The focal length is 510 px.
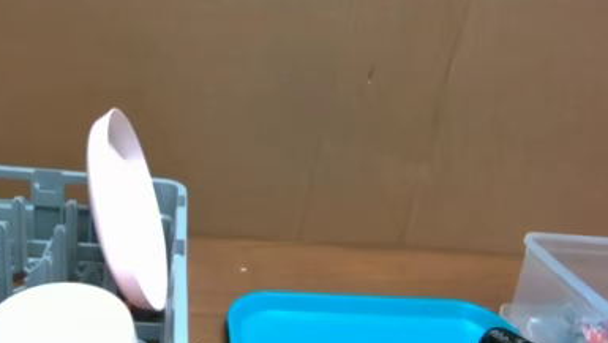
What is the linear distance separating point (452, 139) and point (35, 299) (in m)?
0.530

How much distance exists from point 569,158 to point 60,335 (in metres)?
0.670

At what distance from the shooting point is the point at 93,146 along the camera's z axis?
37.5 centimetres

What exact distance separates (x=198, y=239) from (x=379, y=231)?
247mm

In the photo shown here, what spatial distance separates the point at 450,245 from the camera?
0.753 meters

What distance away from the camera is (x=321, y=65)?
61.4 centimetres

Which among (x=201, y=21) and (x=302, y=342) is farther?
(x=201, y=21)

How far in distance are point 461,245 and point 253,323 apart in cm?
36.8

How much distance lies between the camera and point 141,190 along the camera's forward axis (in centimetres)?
50.8

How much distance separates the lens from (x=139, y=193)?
19.79 inches

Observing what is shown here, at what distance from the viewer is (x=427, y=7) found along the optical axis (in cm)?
61.5

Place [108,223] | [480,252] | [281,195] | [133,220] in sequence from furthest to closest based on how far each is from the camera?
1. [480,252]
2. [281,195]
3. [133,220]
4. [108,223]

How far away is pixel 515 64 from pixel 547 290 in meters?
0.278

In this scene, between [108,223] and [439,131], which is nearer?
[108,223]

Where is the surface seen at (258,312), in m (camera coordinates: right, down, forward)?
(-0.048, 0.144, 0.526)

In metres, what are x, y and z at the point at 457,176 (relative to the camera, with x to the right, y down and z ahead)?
(0.198, 0.006, 0.712)

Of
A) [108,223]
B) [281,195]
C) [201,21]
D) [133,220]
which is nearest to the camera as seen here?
[108,223]

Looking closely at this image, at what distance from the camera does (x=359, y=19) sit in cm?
60.3

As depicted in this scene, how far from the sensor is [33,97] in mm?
559

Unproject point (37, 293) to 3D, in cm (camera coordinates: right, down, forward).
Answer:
(-19.0, 8.7, 34.3)

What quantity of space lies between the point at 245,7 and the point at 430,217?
1.228 feet

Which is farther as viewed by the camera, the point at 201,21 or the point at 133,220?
the point at 201,21

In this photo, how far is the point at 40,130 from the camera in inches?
22.60
